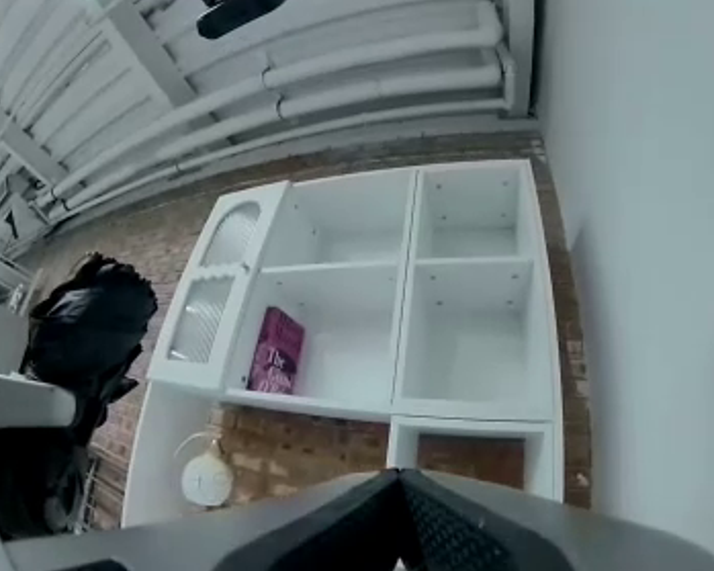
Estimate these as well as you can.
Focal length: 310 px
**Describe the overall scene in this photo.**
A white shelving unit with a glass-paned door stands against a brown brick wall, beside a plain pale wall. Most of its compartments are empty, but one holds a pink book. White pipes run along the ceiling, and dark gripper parts show at the bottom edge.

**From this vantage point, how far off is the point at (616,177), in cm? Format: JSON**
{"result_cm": 55.2}

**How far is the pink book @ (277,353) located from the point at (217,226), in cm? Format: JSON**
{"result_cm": 49.1}

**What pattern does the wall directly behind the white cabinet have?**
Brick

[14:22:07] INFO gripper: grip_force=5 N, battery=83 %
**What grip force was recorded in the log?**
5 N

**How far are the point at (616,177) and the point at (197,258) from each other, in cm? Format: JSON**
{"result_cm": 117.9}

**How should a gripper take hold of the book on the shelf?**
Pinch it across its thickness

